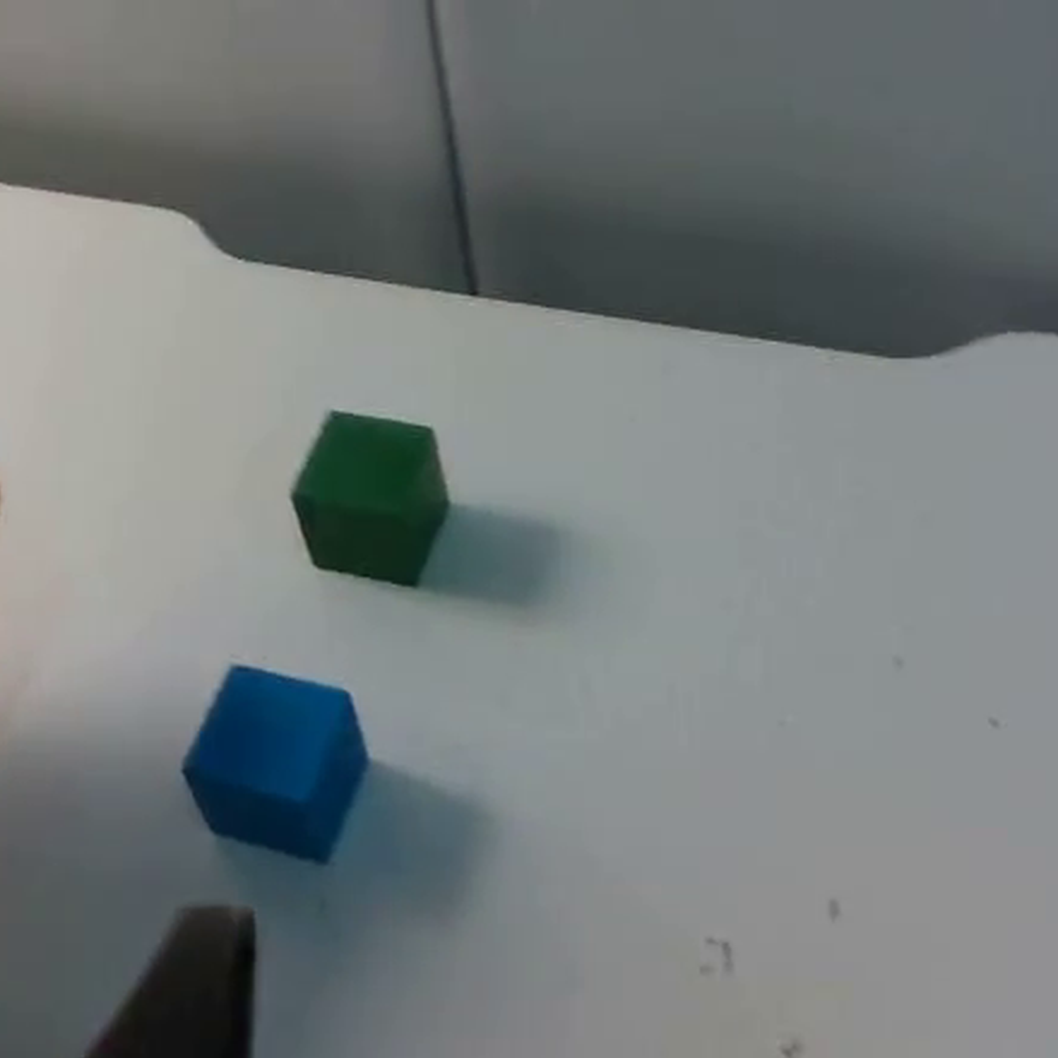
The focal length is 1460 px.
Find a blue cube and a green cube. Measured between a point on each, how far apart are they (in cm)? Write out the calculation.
Blue cube: at (275, 768), depth ≈ 54.3 cm
Green cube: at (371, 494), depth ≈ 61.5 cm
Offset in the image plane ≈ 11.5 cm
Depth offset = 61.5 − 54.3 = 7.2 cm
Distance = √(offset in the image plane² + depth offset²) = √(11.5² + 7.2²) = 13.6 cm
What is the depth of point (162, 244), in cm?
81.8
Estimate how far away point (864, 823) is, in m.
0.54
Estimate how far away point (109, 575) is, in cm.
68.3
